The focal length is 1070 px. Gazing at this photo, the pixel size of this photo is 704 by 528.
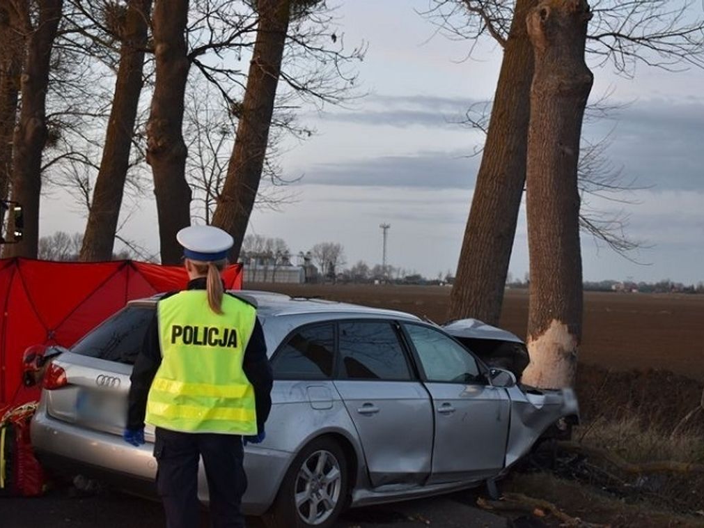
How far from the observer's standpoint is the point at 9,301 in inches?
397

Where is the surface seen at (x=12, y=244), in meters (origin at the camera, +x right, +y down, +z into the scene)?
(-6.10, -0.34, 19.33)

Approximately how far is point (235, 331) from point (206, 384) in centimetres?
28

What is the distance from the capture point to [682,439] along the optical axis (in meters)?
10.7

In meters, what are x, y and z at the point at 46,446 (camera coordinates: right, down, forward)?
(-1.94, 1.16, 6.82)

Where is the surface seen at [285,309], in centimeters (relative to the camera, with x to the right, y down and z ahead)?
(-43, 30, 694)

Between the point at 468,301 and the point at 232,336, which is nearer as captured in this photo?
the point at 232,336

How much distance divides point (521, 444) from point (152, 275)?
14.6 feet

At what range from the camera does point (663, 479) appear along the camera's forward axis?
348 inches

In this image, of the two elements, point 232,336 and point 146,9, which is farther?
point 146,9

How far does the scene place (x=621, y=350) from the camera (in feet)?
114

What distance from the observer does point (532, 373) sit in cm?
1038

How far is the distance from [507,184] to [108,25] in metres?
7.07

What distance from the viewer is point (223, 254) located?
205 inches

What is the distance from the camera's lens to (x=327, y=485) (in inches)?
266

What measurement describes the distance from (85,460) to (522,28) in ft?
29.7

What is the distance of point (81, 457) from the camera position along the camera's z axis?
6538 mm

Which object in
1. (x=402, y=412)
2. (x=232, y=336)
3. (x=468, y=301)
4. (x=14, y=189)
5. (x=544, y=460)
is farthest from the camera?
(x=14, y=189)

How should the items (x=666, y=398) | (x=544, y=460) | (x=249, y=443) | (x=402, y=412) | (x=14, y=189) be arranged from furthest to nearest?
(x=14, y=189) → (x=666, y=398) → (x=544, y=460) → (x=402, y=412) → (x=249, y=443)

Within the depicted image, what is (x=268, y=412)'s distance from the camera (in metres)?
5.32

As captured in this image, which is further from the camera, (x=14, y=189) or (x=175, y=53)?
(x=14, y=189)

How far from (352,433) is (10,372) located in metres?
4.45

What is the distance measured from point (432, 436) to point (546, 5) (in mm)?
4763
